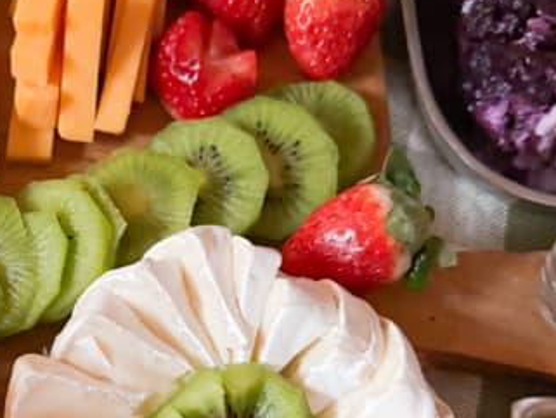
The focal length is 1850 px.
<question>Length of the fresh strawberry @ x=368, y=233 (longest side)? Answer in inches. Leave out the unit.</question>
<answer>1.9</answer>
<question>Give your best guess for how wide the fresh strawberry @ x=368, y=233 is. Answer in inches. Leave out the unit.</question>
<answer>1.2</answer>
<question>Do you know how wide the halved strawberry @ x=201, y=68 is? Answer in inches. Leave out the unit.</question>
<answer>1.3</answer>
<question>Say the depth of the halved strawberry @ x=201, y=68. Answer in inches. Leave out the unit.</question>
<answer>23.6</answer>
